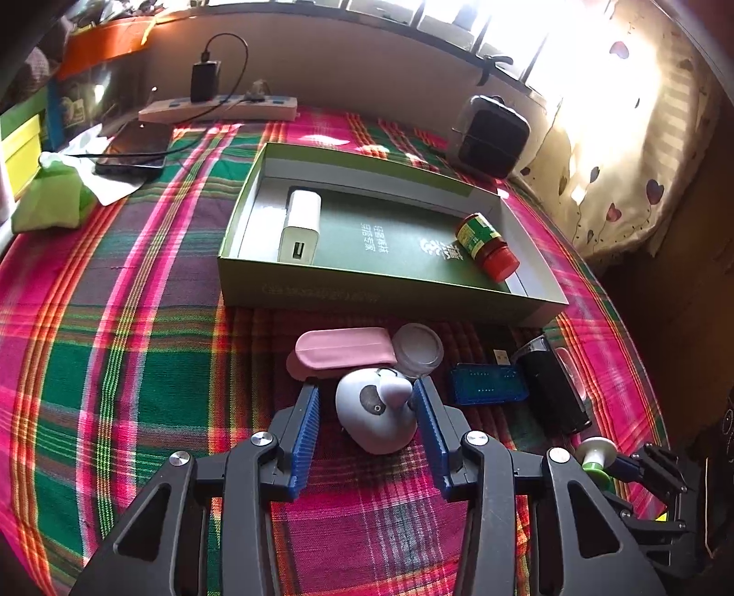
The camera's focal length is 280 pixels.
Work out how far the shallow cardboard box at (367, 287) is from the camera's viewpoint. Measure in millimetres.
138 millimetres or so.

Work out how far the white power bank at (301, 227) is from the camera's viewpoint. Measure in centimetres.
About 13.9 centimetres from the camera.

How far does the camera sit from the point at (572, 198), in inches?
18.8 inches or so.

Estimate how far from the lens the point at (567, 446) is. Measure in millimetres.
It's 145 millimetres away.

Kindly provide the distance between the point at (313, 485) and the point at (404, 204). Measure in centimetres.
Just about 23.6 centimetres.

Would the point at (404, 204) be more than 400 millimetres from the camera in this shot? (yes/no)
No

